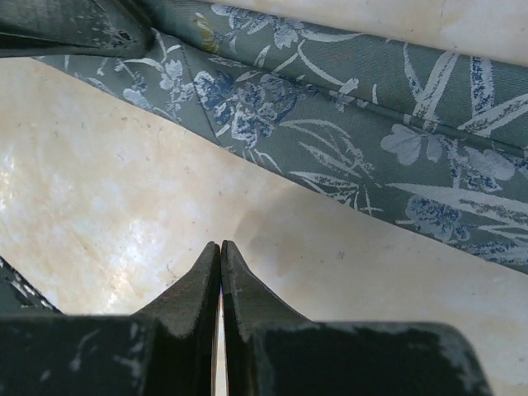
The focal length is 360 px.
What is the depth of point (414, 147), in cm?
11.0
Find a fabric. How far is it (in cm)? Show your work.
Pixel: (426, 134)
Opposite edges: (306, 186), (360, 35)
Size in the image = √((360 − 306)² + (186 − 35)²) = 160 px
Real size ≈ 5.3 cm
Distance = focal length × real size ÷ size in the image = 360 × 5.3 ÷ 160 = 11.9 cm
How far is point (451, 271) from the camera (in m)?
0.128
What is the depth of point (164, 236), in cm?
18.3
